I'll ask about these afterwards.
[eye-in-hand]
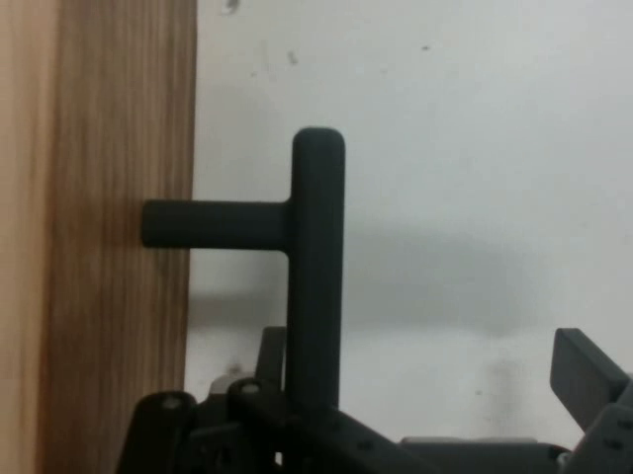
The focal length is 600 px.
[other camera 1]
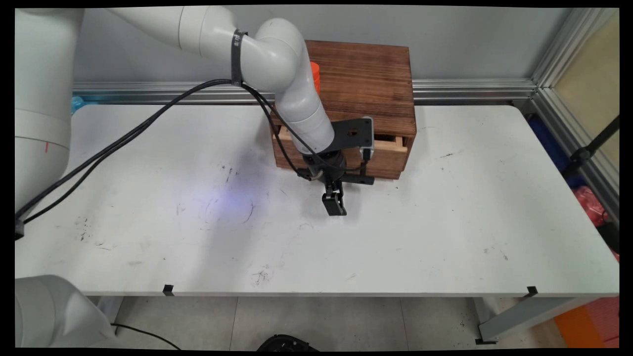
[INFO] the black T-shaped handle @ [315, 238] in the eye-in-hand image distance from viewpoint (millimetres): 132
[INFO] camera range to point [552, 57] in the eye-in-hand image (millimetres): 235
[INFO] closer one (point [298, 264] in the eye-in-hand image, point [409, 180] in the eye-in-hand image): point [298, 264] in the eye-in-hand image
